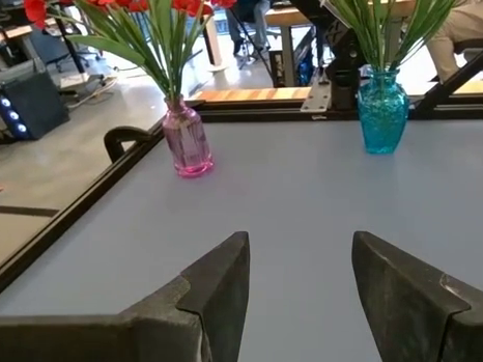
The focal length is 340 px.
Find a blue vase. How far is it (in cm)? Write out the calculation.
Location: (382, 96)
Opposite edges: (384, 71), (384, 152)
Size in the image = 152 − 71 = 81 px
True size ≈ 12.1 cm
Depth = focal length × true size / size in the image = 340 × 12.1 / 81 = 50.8 cm
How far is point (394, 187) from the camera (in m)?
0.457
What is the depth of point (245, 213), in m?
0.458
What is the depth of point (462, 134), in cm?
53.8
